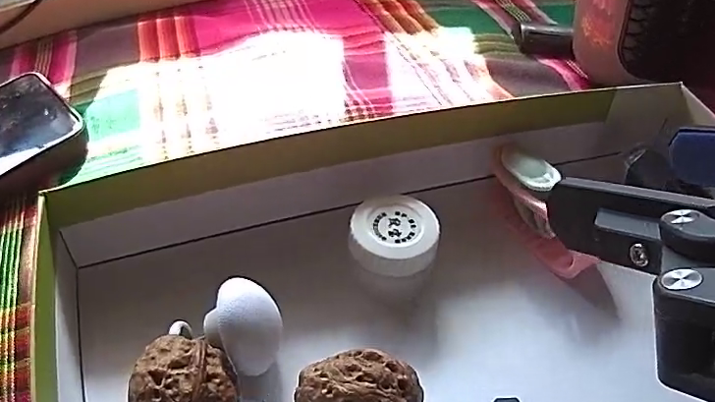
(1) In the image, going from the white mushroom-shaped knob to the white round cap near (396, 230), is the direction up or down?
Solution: Up
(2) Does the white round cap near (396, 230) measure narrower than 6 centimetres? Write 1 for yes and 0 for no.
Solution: 1
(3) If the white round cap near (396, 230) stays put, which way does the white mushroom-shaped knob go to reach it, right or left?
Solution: Right
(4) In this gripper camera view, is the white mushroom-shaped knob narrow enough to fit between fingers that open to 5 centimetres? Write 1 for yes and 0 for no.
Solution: 1
